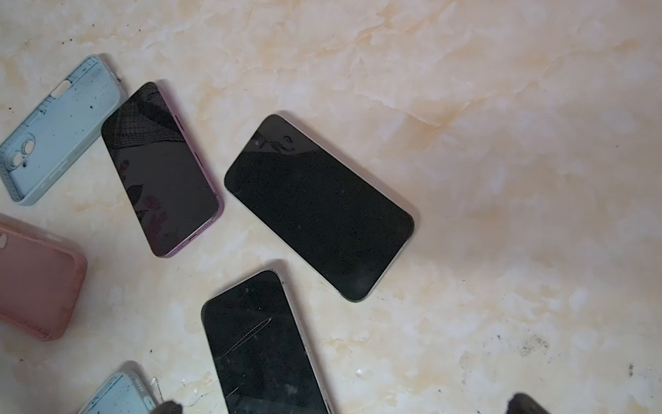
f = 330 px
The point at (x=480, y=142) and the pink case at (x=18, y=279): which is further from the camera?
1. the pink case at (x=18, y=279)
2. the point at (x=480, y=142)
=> 1.
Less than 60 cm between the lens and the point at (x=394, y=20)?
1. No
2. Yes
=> 2.
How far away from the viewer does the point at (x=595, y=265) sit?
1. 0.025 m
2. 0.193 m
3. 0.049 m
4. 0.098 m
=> 2.
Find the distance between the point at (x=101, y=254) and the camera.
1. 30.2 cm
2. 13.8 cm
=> 1.
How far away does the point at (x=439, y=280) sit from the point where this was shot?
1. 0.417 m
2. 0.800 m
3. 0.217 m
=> 3.
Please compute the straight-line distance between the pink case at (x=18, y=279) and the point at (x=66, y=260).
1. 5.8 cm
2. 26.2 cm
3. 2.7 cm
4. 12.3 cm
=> 1.
